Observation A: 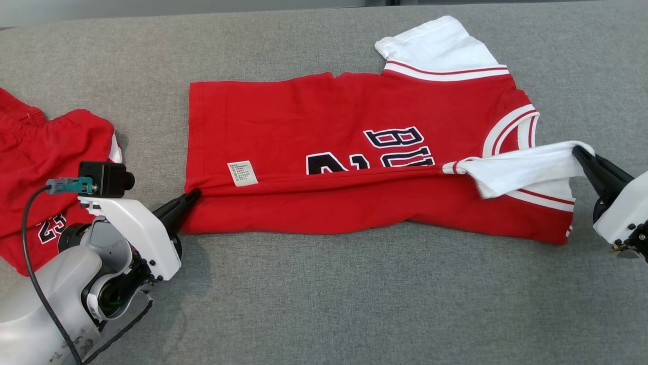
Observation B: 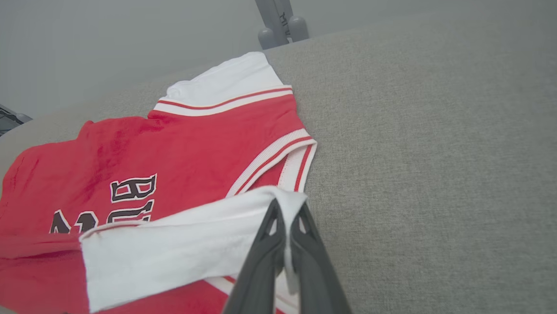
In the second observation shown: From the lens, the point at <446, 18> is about 24.5 cm away.
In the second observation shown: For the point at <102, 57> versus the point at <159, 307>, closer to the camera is the point at <159, 307>.
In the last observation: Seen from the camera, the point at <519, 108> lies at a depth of 16.7 cm.
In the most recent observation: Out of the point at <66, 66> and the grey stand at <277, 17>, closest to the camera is the grey stand at <277, 17>.
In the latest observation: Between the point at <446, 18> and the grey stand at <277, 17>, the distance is 39.6 cm.
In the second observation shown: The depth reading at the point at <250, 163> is 20.4 cm.
